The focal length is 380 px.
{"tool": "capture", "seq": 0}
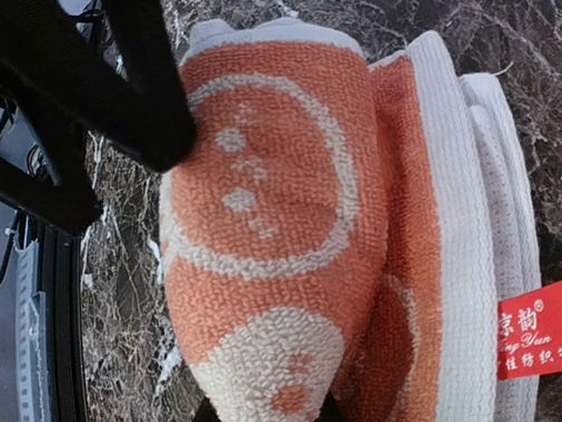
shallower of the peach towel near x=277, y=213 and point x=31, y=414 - the peach towel near x=277, y=213
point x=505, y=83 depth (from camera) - 0.098 m
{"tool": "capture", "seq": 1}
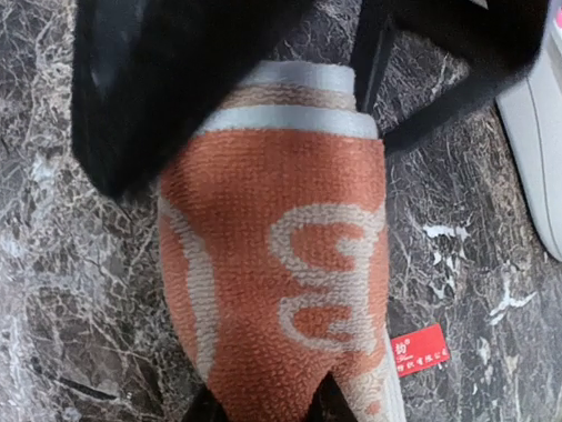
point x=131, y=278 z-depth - 0.107 m
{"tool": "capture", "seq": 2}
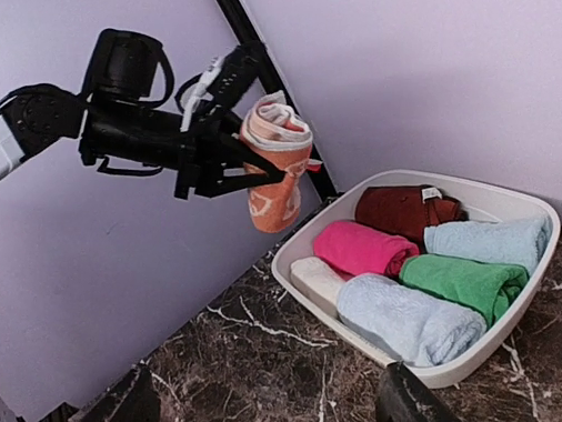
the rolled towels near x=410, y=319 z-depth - 0.354 m
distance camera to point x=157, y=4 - 0.602 m
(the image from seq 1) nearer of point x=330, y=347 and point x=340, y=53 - point x=330, y=347
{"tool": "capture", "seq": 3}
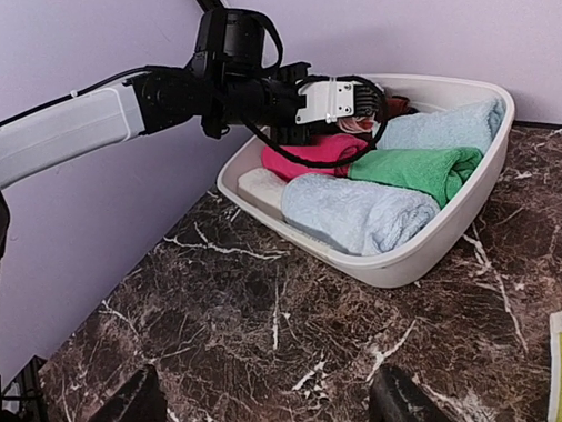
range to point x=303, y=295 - 0.413 m
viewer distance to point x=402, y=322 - 0.328 m
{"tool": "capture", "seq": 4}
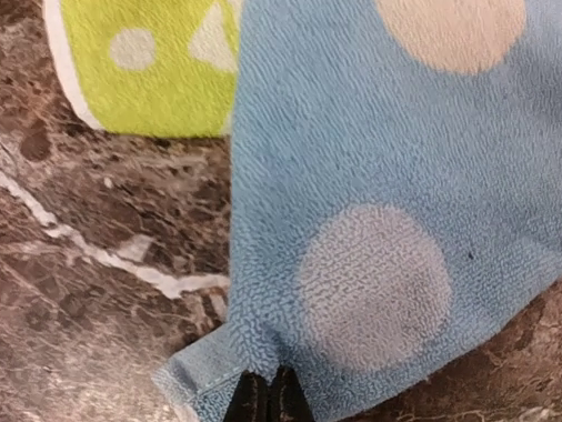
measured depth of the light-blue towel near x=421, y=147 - 0.095 m
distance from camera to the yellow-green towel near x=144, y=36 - 0.101 m
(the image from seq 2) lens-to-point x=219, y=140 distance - 0.348 m
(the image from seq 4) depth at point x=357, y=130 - 0.096 m
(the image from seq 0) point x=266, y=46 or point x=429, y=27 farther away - point x=429, y=27
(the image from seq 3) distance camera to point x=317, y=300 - 0.397 m
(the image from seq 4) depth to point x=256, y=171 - 0.100 m
